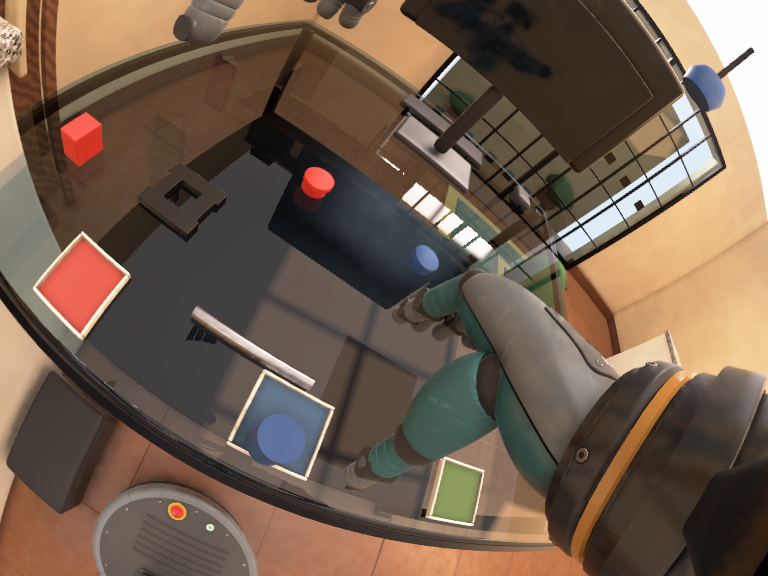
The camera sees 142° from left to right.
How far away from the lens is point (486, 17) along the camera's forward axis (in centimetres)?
48.9

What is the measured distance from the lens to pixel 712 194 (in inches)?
75.24

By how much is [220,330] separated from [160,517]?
2.068 ft

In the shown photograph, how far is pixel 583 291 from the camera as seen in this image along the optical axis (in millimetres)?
3408

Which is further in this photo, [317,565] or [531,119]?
[317,565]

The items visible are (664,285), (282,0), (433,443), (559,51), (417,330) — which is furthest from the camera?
(664,285)

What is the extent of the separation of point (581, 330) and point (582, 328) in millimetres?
63

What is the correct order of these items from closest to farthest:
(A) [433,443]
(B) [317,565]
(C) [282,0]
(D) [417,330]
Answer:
(A) [433,443] → (D) [417,330] → (B) [317,565] → (C) [282,0]

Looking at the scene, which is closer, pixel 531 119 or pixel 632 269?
pixel 531 119

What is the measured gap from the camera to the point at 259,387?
0.313 metres

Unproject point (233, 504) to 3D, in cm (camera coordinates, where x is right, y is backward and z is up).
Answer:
(-47.3, -72.5, -68.0)

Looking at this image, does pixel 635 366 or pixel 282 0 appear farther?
pixel 635 366

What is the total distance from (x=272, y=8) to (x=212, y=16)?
254.5cm

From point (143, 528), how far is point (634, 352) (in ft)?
11.821

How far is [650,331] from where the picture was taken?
291.2cm

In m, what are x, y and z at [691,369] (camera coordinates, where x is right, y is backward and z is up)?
(3.443, -2.149, -0.913)

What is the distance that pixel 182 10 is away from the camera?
87.3 centimetres

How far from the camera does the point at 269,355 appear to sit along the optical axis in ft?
1.068

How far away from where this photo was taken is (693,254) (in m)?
2.489

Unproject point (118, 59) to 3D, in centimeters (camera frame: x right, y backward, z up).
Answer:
(-123.5, -76.5, 106.3)

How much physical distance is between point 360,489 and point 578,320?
3.460 meters

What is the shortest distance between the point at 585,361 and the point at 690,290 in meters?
4.587

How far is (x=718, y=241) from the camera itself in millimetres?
2193
